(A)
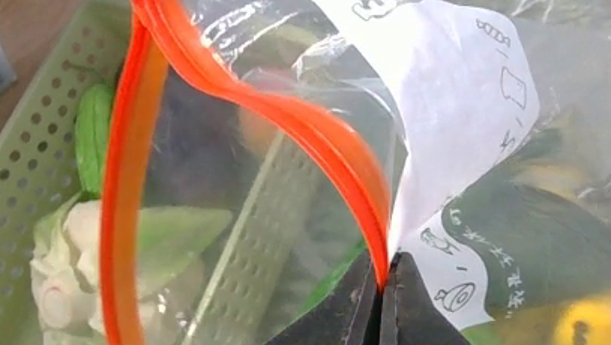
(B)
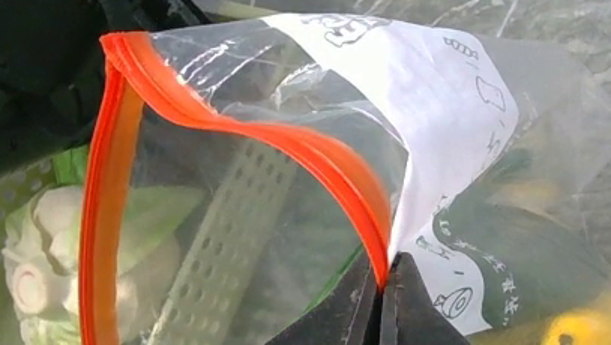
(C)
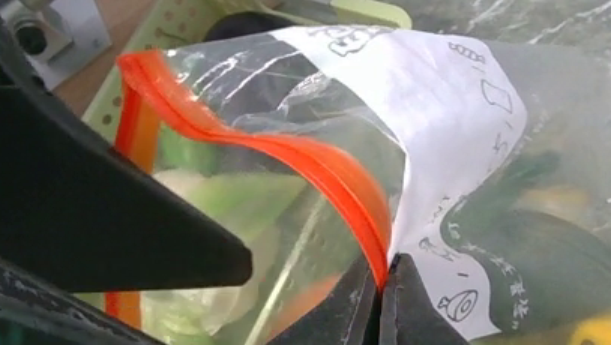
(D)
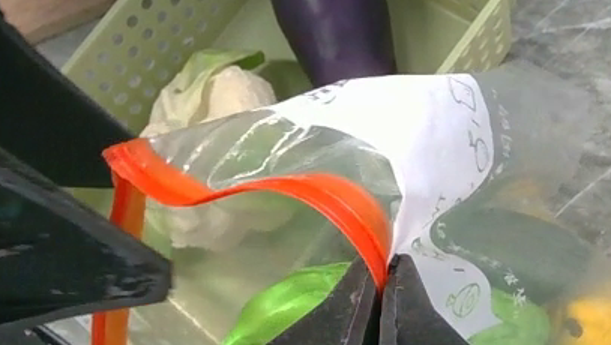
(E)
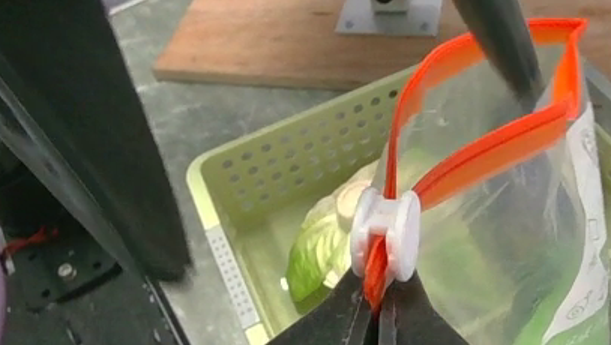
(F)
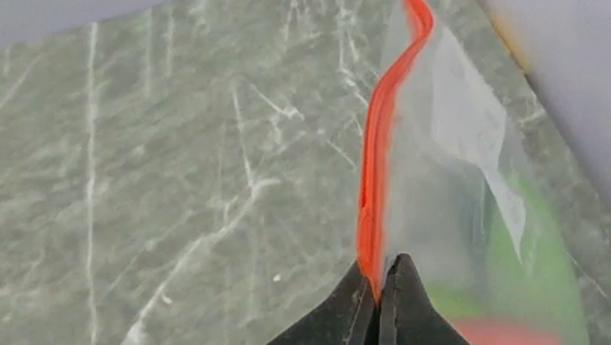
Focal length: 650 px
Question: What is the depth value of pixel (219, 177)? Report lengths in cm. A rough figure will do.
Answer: 52 cm.

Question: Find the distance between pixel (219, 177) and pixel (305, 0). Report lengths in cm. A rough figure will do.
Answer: 19 cm.

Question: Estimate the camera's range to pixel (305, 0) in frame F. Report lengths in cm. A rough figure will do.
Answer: 60 cm.

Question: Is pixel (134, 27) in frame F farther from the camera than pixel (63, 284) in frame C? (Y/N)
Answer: Y.

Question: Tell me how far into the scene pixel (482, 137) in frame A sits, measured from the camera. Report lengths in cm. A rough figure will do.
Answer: 15 cm.

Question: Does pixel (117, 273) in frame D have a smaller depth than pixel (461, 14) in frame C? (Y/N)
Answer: Y.

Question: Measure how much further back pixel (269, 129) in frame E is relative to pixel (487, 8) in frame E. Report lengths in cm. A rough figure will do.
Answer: 38 cm.

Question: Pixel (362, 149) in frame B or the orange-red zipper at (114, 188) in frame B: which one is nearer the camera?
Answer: Pixel (362, 149) in frame B.

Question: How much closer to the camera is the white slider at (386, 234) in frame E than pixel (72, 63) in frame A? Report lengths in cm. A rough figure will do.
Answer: 40 cm.

